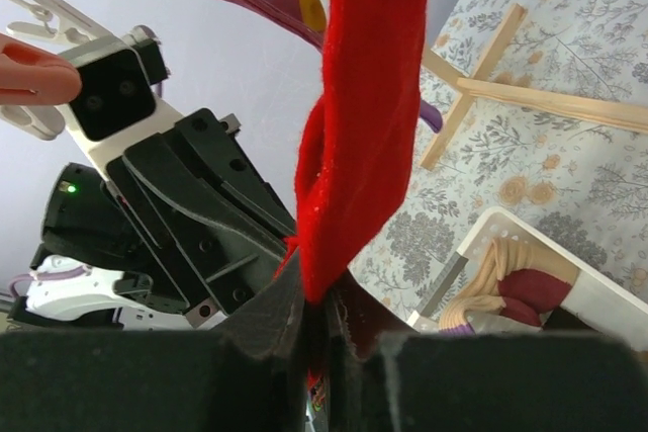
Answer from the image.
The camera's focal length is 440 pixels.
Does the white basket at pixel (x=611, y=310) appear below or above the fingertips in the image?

In the image, the white basket at pixel (x=611, y=310) is below the fingertips.

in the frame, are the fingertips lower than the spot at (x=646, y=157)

Yes.

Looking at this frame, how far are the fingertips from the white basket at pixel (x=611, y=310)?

My estimate: 36.1 centimeters.

